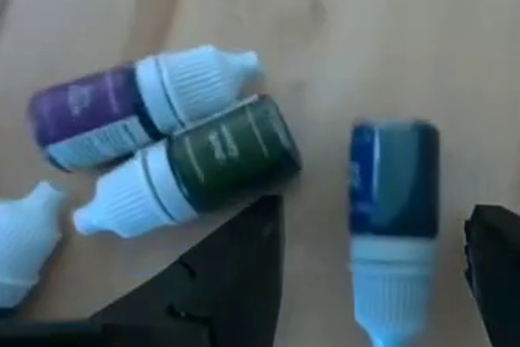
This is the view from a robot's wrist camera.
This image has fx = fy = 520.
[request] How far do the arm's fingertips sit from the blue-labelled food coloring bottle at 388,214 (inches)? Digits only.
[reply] 0.3
